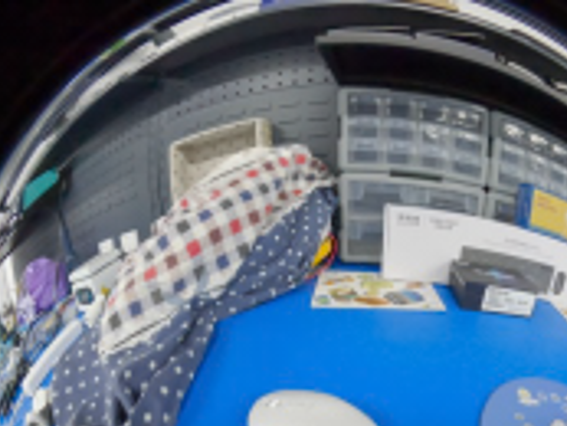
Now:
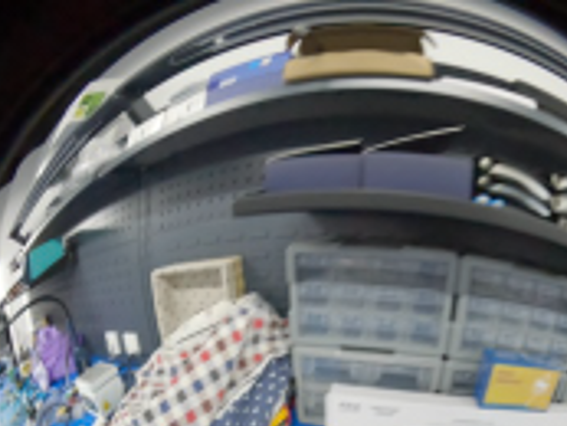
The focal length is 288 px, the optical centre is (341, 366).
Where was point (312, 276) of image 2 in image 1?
[363, 112]
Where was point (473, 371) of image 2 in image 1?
[511, 204]
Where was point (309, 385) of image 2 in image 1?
[355, 215]
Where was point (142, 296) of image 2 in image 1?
[148, 186]
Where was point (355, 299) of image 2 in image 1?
[404, 131]
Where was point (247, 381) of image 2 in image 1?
[294, 202]
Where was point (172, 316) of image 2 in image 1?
[186, 188]
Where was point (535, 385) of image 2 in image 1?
out of view
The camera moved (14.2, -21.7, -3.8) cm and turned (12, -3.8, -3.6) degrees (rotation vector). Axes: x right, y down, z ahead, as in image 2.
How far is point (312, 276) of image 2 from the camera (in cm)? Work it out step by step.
In image 1: (363, 112)
Lens distortion: too large to triangulate
Depth ≈ 47.5 cm
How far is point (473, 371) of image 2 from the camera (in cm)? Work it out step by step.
In image 1: (511, 204)
Lens distortion: too large to triangulate
Depth ≈ 49.4 cm
